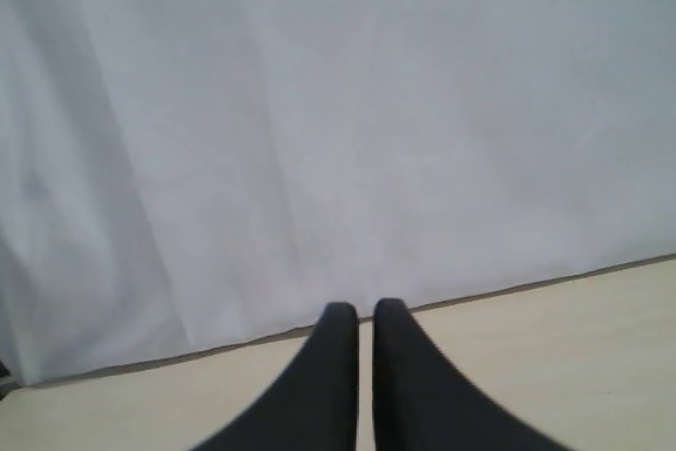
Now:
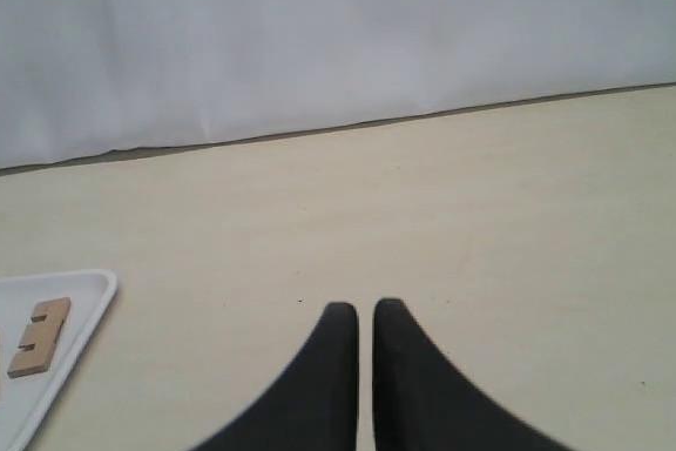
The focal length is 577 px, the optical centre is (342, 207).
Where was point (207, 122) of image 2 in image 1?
[372, 297]
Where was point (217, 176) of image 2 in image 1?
hidden
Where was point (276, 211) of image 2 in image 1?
hidden
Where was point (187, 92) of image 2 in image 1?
[354, 273]
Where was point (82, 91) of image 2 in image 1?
[270, 280]
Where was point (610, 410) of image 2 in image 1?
out of view
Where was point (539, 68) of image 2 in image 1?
out of view
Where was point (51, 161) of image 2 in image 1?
[245, 340]
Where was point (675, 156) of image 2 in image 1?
out of view
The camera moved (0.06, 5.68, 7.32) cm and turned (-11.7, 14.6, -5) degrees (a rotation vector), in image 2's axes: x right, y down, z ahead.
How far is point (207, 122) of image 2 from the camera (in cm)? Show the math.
Same point in image 1: (372, 297)
Lens distortion: small
Without the rotation = (372, 297) rotated by (11.7, -14.6, 5) degrees = (221, 174)
Disparity in y = 174 - 122 = 52 px
Pixels from centre = 174 - 207 = -33 px
Depth = (focal length * move down - pixels from centre * move ahead) / disparity = (577 * 5.68 - (-33) * 7.32) / 52 = (3277.36 - (-241.56)) / 52 = 3518.92 / 52 = 67.7 cm
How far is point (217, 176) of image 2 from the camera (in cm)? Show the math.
Same point in image 1: hidden, so can't triangulate
Depth by eye ≈ 63.5 cm
